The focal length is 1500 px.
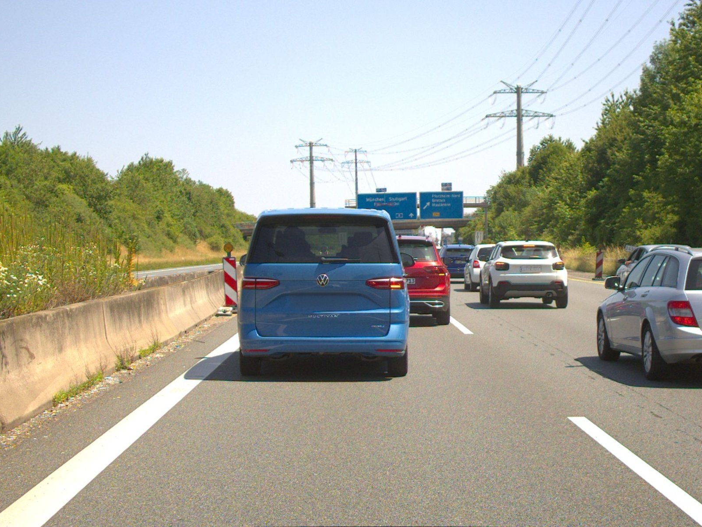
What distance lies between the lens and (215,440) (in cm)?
1141

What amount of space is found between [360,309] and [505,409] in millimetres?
2816

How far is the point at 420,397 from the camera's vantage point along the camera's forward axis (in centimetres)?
1478

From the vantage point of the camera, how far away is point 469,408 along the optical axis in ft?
45.9

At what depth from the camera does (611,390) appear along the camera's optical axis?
1536 cm

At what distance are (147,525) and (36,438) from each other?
12.0 ft

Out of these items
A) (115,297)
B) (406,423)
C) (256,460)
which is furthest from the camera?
(115,297)

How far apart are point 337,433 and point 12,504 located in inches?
146

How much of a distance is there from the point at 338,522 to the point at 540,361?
11.2 metres

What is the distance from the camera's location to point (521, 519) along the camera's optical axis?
8.27 meters

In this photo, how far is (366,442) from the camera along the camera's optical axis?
11.4m

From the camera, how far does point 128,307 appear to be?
18487mm

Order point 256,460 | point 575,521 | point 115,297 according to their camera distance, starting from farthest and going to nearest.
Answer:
point 115,297, point 256,460, point 575,521

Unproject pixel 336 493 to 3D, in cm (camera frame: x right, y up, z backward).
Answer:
(-9, -138, -907)

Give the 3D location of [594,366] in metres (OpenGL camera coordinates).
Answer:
(2.97, -1.25, -18.33)

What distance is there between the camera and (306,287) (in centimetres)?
1599

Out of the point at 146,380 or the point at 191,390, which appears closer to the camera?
the point at 191,390

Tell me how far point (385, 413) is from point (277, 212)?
12.9 ft

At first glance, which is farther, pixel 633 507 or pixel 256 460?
pixel 256 460

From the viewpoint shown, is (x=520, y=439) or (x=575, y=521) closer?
(x=575, y=521)

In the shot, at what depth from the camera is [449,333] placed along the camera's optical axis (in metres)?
24.8

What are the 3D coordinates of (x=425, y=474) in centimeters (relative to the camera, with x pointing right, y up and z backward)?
(49, -137, -985)

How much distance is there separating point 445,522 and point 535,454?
268cm
